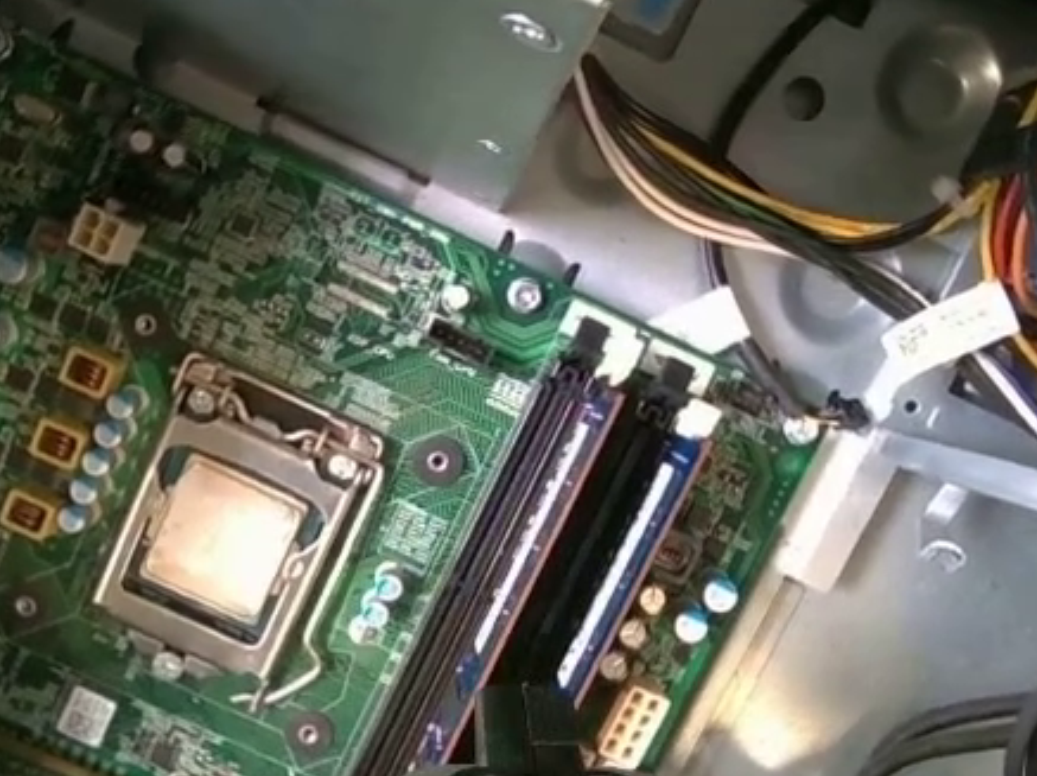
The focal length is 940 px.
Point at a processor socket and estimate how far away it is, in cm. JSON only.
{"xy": [259, 490], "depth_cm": 21.7}
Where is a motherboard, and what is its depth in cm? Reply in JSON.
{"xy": [191, 461], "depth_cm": 21.7}
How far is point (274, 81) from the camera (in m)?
0.19
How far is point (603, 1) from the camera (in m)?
0.07
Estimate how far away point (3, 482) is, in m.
0.22
